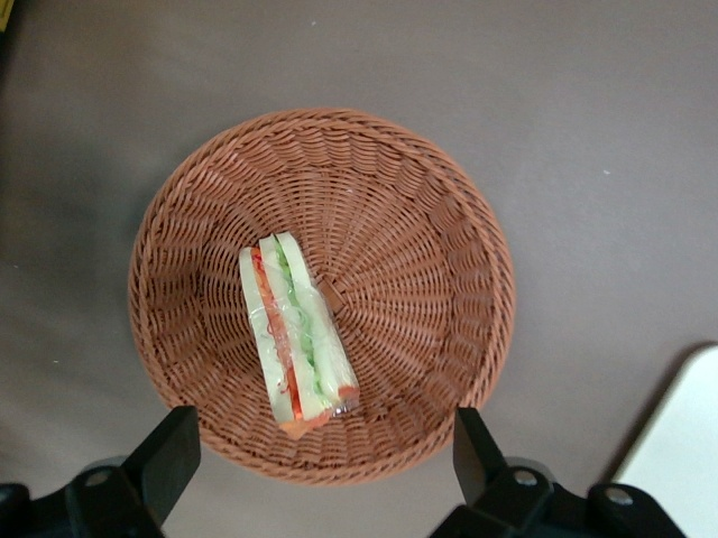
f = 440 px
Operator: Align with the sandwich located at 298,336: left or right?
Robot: left
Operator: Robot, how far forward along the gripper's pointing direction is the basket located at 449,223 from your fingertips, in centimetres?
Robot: 18.4 centimetres
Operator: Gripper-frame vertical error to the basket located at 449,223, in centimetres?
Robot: 6.2 centimetres up
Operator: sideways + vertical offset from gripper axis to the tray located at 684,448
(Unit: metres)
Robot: 0.302 metres right and 0.139 metres down
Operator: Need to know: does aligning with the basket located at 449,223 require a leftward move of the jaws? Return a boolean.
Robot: false
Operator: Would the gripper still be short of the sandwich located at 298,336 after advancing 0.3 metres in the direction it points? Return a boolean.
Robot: false
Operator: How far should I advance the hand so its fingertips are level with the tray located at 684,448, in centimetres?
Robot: 20.2 centimetres
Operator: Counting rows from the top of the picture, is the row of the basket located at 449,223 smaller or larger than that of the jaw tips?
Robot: smaller
